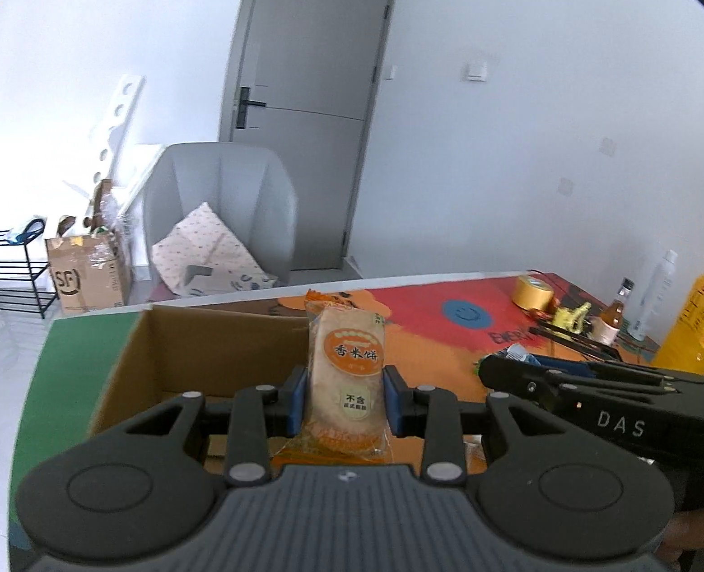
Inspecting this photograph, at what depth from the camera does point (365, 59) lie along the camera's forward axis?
5.475 feet

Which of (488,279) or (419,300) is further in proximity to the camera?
(488,279)

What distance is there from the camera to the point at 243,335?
0.27 m

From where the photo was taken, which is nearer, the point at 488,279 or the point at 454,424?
the point at 454,424

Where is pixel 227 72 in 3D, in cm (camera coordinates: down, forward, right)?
(-111.5, 140.4, -63.7)

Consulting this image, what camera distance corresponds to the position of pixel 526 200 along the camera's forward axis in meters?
1.02

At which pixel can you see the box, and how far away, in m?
(137, 353), 0.219 m

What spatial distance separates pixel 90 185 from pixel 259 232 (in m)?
1.09

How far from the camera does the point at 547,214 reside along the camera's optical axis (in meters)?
0.95

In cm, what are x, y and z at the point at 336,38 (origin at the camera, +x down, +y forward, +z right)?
(-141.1, 153.8, -8.1)

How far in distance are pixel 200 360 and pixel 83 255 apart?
1.49 metres

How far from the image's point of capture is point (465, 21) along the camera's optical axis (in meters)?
1.09

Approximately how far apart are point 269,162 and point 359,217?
114.7 centimetres

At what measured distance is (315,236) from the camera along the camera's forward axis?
6.976ft

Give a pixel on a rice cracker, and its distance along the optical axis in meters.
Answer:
(346, 375), 0.138 meters

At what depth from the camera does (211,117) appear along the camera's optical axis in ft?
4.91

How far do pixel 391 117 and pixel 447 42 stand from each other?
56.2 cm

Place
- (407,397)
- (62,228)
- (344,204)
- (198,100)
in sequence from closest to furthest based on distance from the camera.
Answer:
(407,397) < (62,228) < (198,100) < (344,204)

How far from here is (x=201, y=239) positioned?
0.90 metres
